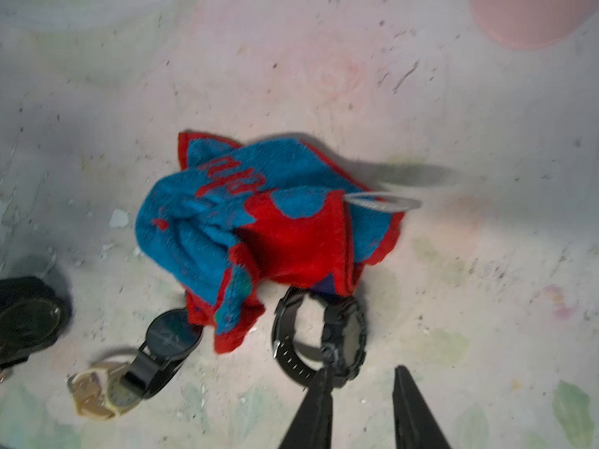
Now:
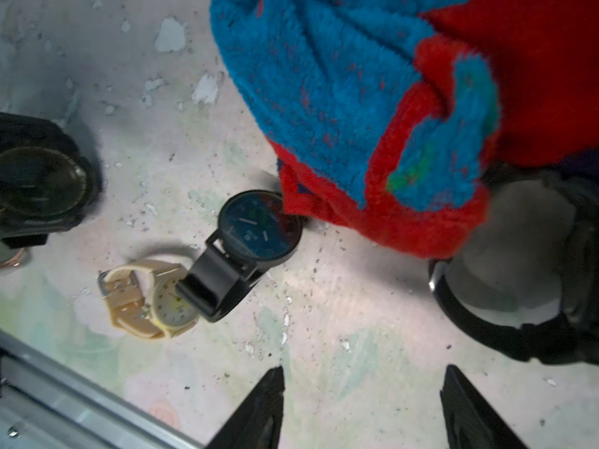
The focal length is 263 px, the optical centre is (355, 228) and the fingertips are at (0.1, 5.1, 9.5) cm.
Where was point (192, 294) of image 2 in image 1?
[130, 384]
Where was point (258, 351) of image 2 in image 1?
[186, 415]
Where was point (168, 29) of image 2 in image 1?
[117, 215]
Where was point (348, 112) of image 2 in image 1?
[206, 275]
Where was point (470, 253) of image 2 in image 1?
[305, 329]
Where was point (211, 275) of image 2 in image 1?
[141, 369]
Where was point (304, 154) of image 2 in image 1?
[194, 290]
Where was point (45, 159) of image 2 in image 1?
[32, 307]
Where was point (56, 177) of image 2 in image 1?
[40, 317]
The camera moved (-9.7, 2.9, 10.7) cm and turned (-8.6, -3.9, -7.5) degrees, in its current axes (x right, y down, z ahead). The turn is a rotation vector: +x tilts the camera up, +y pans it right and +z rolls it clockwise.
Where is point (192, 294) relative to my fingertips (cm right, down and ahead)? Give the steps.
Match in image 1: (130, 384)
Lens distortion: small
Without the rotation = (130, 384) rotated by (8.6, 3.9, 7.5) degrees = (158, 303)
Parallax in x = 158 - 192 = -34 px
Pixels from centre = 158 - 355 = -197 px
Depth = (focal length * move right - pixels from centre * move ahead) / parallax = (263 * (-9.7) - (-197) * 10.7) / (-34) = (-2551.1 - (-2107.9)) / (-34) = -443.2 / (-34) = 13.0 cm
Right of the camera ~ -8.2 cm
Down from the camera ~ 3.1 cm
From the fingertips = (right, down, depth) - fingertips = (-8.2, 3.1, 13.0) - (0.1, 5.1, 9.5) = (-8.3, -2.0, 3.5) cm
Would the fingertips close on that exact spot? no
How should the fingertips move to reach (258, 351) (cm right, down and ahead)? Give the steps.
Match in image 1: (186, 415)
Lens distortion: small
Without the rotation = (186, 415) rotated by (8.6, 3.9, 7.5) degrees = (205, 336)
Parallax in x = 205 - 258 = -53 px
Pixels from centre = 205 - 355 = -150 px
Depth = (focal length * move right - pixels from centre * move ahead) / parallax = (263 * (-9.7) - (-150) * 10.7) / (-53) = (-2551.1 - (-1605)) / (-53) = -946.1 / (-53) = 17.9 cm
Right of the camera ~ -6.7 cm
Down from the camera ~ 7.8 cm
From the fingertips = (right, down, depth) - fingertips = (-6.7, 7.8, 17.9) - (0.1, 5.1, 9.5) = (-6.8, 2.7, 8.4) cm
Would the fingertips close on that exact spot? no
